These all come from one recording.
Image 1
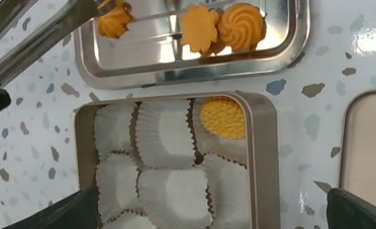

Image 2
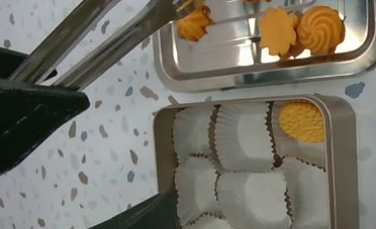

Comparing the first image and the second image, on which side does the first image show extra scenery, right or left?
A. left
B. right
B.

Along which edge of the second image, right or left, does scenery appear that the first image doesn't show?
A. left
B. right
A.

